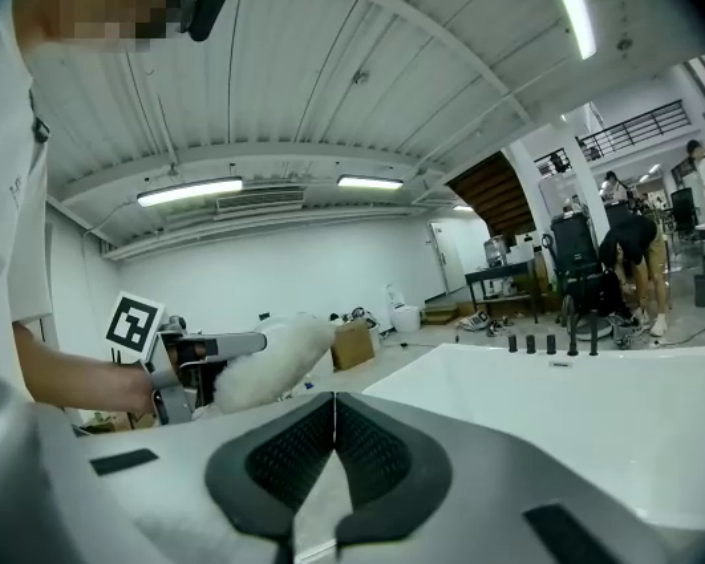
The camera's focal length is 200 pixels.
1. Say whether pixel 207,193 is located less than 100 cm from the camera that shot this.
no
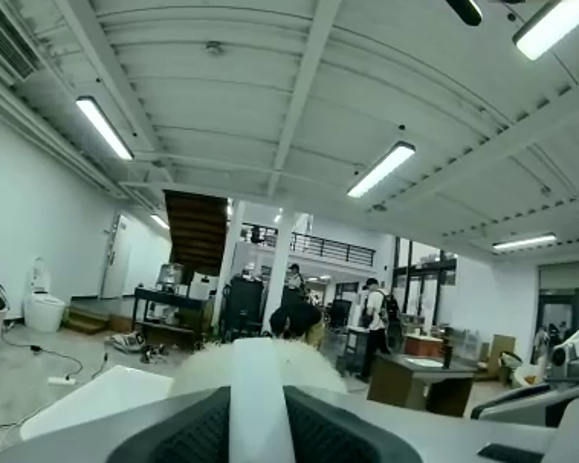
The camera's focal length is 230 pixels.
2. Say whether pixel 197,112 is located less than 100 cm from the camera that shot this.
no
